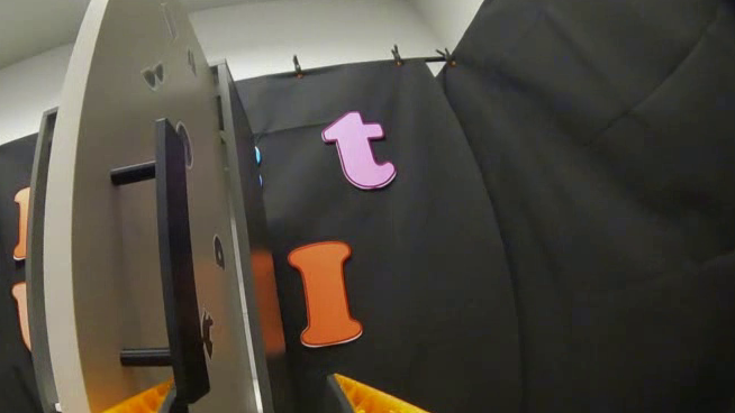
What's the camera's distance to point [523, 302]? I'd estimate 37.0 inches.
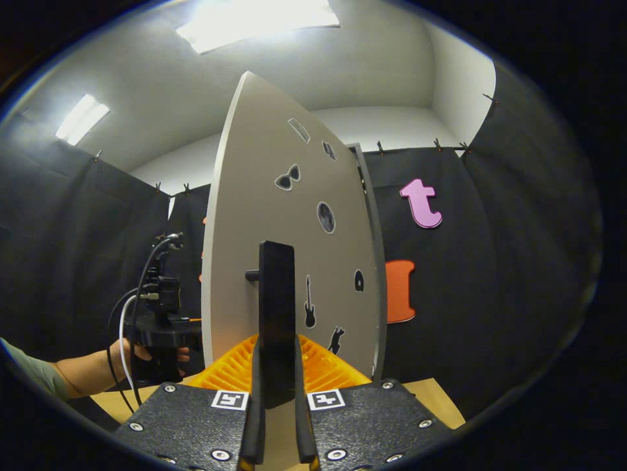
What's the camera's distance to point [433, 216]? I'd estimate 35.0 inches.
